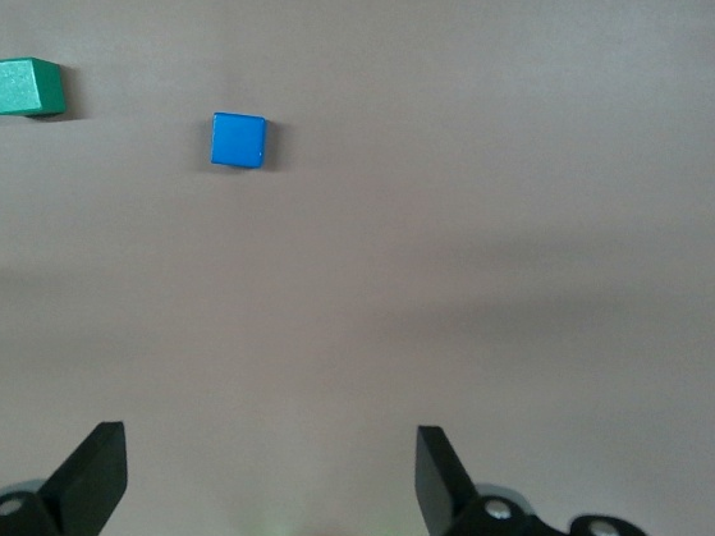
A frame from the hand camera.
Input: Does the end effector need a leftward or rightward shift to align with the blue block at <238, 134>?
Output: left
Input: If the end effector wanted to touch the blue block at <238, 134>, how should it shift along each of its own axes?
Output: left 5.5 cm, up 14.2 cm, forward 33.9 cm
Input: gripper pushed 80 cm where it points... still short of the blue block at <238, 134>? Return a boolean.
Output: false
